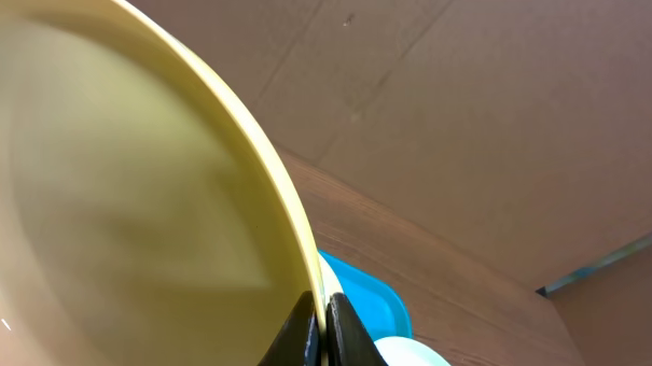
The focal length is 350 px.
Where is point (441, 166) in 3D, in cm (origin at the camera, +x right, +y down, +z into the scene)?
(21.1, -3.0, 64.1)

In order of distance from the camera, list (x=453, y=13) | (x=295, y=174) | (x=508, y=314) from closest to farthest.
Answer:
(x=453, y=13) < (x=295, y=174) < (x=508, y=314)

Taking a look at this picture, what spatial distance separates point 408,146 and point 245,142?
1.802 feet

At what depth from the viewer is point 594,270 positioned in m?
0.824

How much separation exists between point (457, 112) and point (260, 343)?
1.787 ft

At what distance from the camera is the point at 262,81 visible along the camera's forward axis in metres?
0.545

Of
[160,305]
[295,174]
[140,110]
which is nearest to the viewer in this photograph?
[140,110]

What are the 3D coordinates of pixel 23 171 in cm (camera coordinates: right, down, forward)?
(-11.4, -0.4, 12.9)

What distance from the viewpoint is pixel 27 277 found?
0.140 m

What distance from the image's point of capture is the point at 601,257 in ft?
2.598

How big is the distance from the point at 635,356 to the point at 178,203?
978mm

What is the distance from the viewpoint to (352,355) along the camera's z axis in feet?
0.199

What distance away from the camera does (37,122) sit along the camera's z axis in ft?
0.393

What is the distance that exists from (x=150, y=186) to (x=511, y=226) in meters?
0.765

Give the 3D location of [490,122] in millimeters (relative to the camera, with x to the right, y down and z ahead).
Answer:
(277, -102, 589)

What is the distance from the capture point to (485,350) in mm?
575

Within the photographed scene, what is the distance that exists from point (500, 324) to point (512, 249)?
185mm

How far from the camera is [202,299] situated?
4.95 inches

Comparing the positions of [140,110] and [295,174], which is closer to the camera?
[140,110]

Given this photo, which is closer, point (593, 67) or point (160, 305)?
point (160, 305)

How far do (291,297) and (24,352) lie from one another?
4.66 inches

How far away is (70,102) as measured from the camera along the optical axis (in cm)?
11.5
